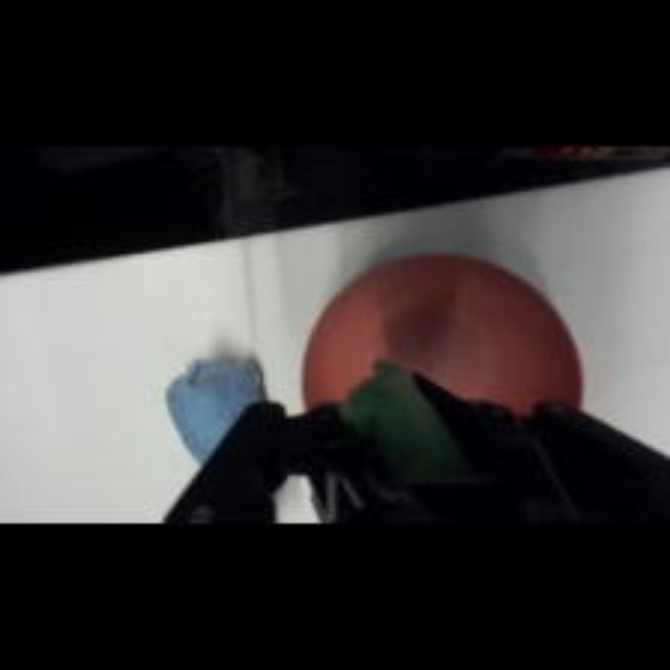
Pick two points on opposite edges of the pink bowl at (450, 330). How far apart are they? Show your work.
Physical span ~ 16.4 cm
Edges: (312, 331), (570, 334)
Span in the image = sqrt((570 - 312)**2 + (334 - 331)**2) = 258 px
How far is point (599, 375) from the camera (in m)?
0.265
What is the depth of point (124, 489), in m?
0.375
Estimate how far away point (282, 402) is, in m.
0.320
